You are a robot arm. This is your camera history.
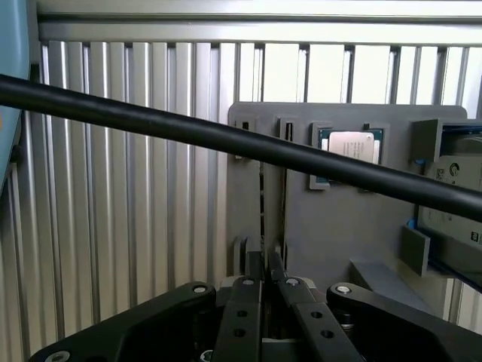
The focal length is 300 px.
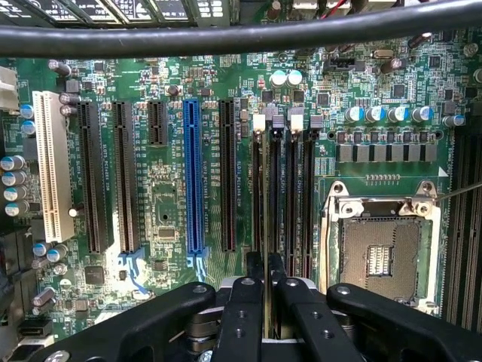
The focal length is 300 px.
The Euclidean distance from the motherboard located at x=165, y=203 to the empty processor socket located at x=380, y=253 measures 140mm.
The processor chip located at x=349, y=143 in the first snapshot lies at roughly 249mm from the camera.
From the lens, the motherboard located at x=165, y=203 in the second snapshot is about 185mm away.
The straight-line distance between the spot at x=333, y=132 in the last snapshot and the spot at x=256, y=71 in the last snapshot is 59mm.
